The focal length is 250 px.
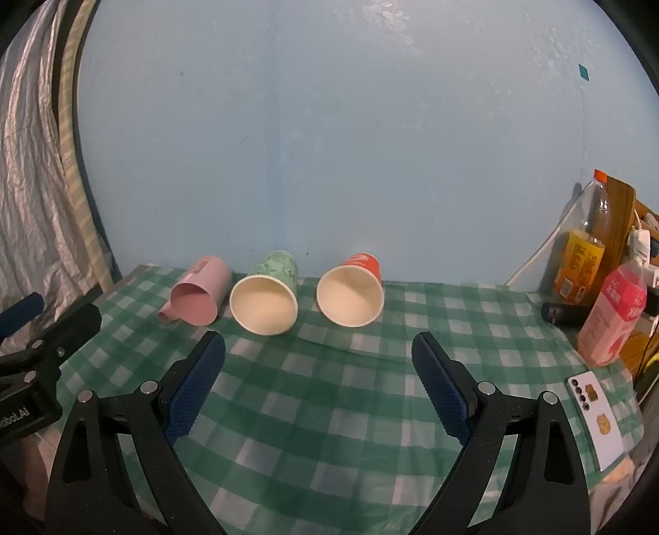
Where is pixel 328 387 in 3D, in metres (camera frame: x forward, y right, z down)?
(0.250, 0.008, 0.128)

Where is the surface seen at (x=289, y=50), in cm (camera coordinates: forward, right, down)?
(27.0, -4.5, -31.8)

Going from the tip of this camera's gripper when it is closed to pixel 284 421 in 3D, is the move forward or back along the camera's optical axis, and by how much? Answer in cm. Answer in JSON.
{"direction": "forward", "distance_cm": 8.3}

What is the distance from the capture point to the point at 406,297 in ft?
1.285

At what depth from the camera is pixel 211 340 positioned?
0.097m

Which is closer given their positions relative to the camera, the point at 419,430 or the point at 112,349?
the point at 419,430

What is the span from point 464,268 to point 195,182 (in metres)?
0.498

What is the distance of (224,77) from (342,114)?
0.203 metres

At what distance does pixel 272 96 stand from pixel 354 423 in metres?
0.429

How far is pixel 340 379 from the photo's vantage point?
0.854ft

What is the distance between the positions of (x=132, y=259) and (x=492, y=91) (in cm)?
80.8

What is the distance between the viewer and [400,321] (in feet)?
1.131

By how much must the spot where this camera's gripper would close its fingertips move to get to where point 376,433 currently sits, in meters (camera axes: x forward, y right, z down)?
(0.069, 0.051, 0.119)

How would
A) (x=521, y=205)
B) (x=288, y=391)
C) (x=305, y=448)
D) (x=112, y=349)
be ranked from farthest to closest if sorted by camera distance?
(x=521, y=205) > (x=112, y=349) > (x=288, y=391) > (x=305, y=448)

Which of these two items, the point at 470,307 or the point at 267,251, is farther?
the point at 267,251

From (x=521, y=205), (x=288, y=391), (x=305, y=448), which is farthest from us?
(x=521, y=205)

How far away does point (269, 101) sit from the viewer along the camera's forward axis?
316 millimetres

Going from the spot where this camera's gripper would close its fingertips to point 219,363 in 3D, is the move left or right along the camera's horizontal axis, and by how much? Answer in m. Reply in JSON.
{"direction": "left", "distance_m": 0.045}

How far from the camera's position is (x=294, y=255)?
434mm

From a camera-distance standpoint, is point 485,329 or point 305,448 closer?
point 305,448

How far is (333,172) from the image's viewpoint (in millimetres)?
358

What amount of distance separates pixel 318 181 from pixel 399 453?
0.361 m

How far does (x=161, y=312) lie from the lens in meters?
0.326

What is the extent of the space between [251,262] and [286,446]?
1.082 feet

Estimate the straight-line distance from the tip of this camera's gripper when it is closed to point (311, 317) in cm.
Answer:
22.9

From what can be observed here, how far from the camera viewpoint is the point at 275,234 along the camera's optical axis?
0.421 metres

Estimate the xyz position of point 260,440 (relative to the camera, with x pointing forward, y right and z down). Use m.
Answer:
(0.192, -0.055, 0.160)
